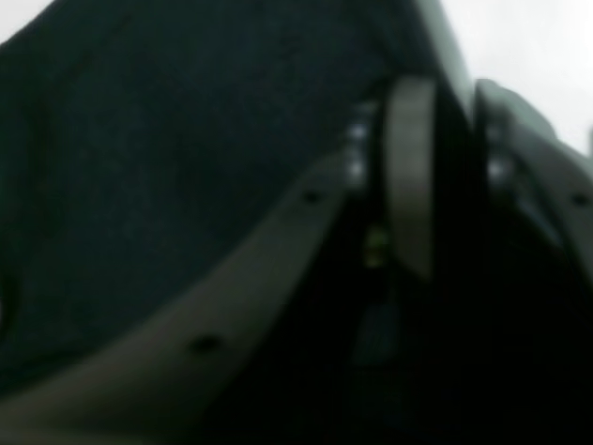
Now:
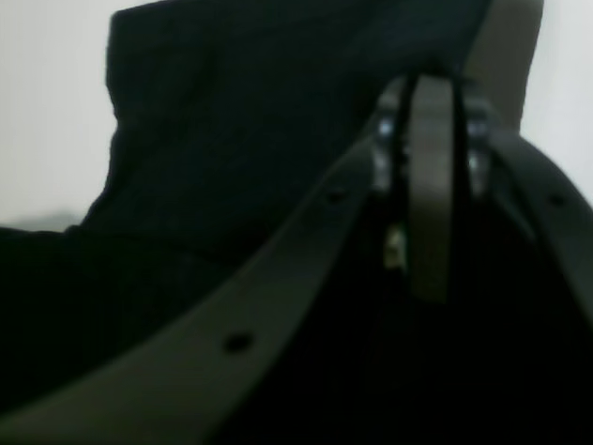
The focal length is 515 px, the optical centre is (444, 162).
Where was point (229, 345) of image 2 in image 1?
on the gripper
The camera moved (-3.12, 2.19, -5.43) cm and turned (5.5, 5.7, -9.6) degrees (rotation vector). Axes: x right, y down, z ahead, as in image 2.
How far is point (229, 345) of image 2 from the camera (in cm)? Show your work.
Match in image 1: it moves with the camera, so can't triangulate
Estimated depth ≈ 5.8 cm
